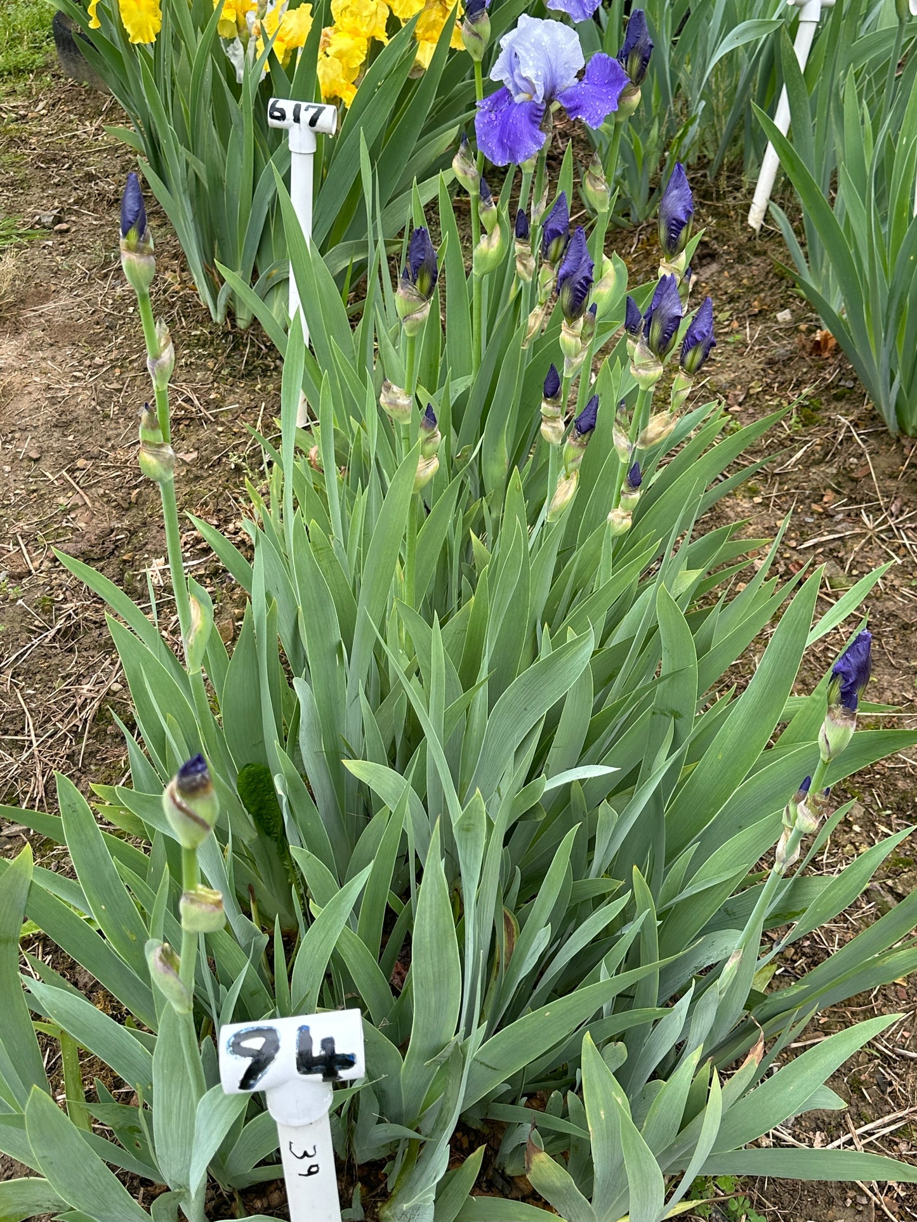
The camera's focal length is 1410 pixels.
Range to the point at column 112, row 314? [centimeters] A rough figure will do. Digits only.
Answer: 212
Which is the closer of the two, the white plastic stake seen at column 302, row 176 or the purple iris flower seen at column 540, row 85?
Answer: purple iris flower
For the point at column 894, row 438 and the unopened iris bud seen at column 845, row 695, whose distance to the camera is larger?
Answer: point at column 894, row 438
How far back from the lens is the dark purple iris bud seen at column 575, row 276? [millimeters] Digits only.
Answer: 1054
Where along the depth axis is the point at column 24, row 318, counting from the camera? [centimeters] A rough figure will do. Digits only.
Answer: 211
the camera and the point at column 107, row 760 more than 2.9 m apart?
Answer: nope
